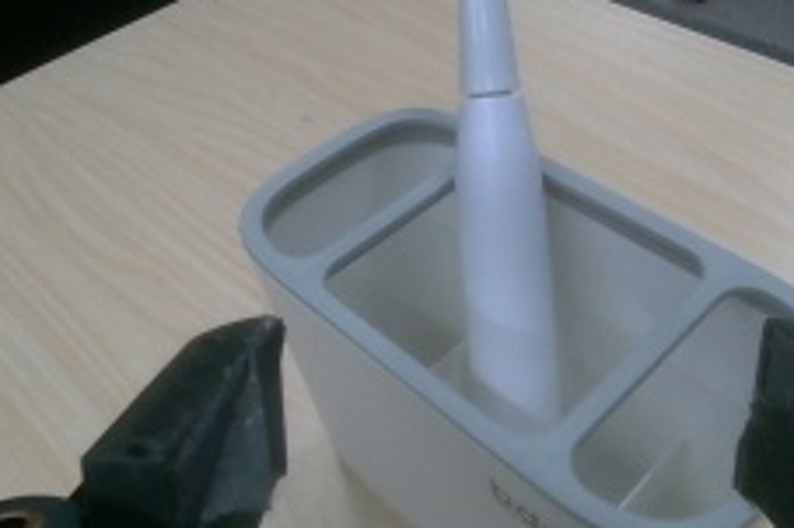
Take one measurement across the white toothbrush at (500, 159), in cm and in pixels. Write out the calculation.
Real span ≈ 2.1 cm
Edge pixels: (456, 163), (536, 156)
Span in the image = √((536 - 456)² + (163 - 156)²) = 80 px
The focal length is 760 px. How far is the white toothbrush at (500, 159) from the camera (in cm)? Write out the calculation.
Depth = focal length · real span / span in the image = 760 · 2.1 / 80 = 19.9 cm
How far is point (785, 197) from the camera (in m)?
0.356
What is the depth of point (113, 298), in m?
0.343
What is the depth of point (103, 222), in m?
0.377
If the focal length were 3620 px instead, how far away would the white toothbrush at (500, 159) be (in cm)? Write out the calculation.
Depth = focal length · real span / span in the image = 3620 · 2.1 / 80 = 95.0 cm
